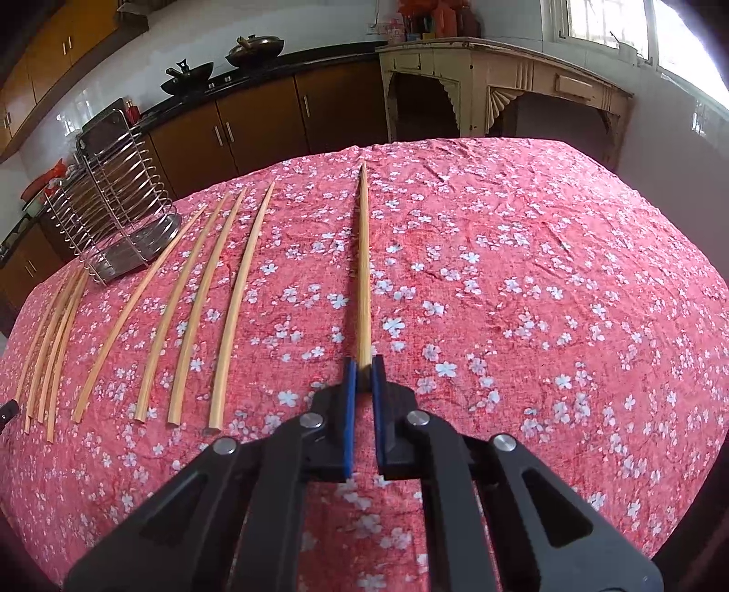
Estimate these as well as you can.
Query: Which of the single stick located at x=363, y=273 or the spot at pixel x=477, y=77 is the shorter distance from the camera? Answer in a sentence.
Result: Out of the single stick located at x=363, y=273 and the spot at pixel x=477, y=77, closest to the camera is the single stick located at x=363, y=273.
